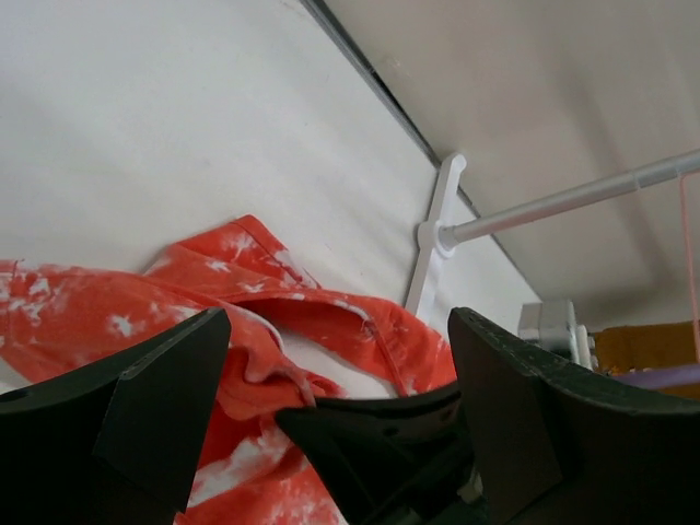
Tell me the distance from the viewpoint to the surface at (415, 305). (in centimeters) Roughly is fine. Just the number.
51
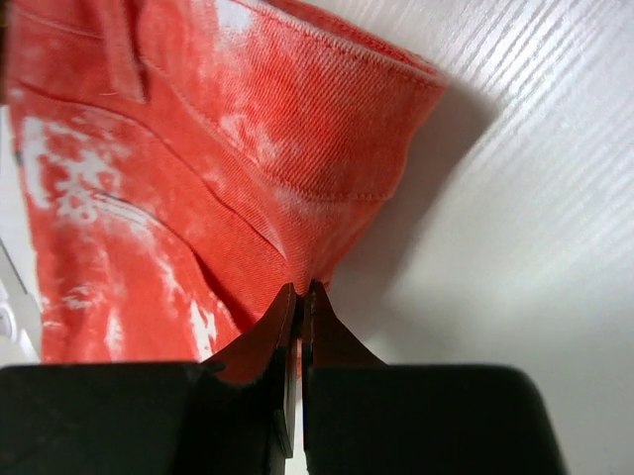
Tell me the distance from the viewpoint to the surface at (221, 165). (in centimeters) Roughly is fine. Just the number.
15
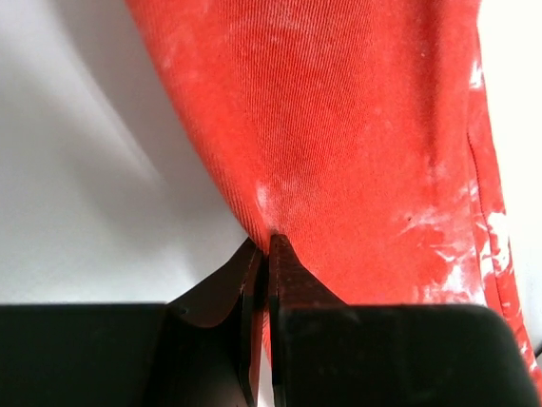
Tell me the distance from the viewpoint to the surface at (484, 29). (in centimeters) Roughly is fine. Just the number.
19
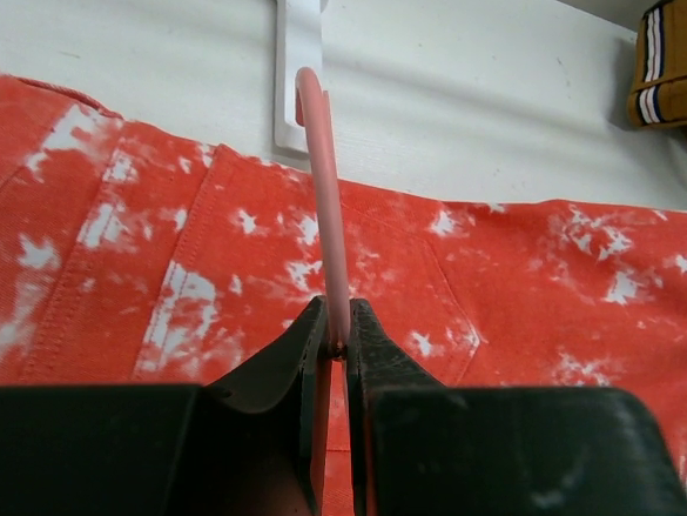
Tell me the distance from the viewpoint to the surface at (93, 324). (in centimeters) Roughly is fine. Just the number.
20
